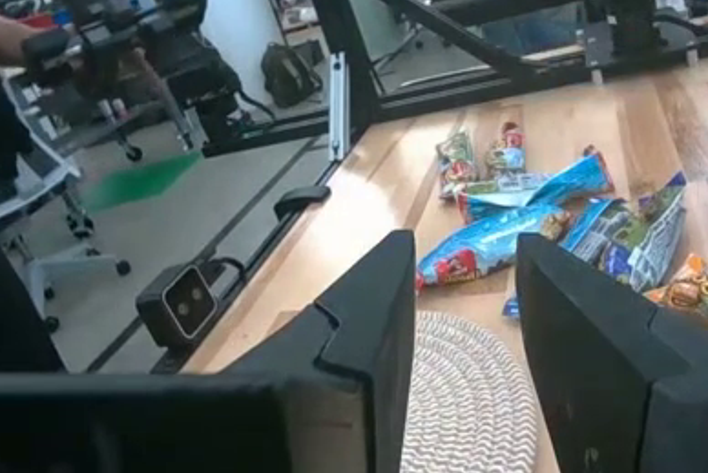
Question: What is the distance that the fingertips are from the white woven disc at 471,424? Use centimeters.
Answer: 22.2 cm.

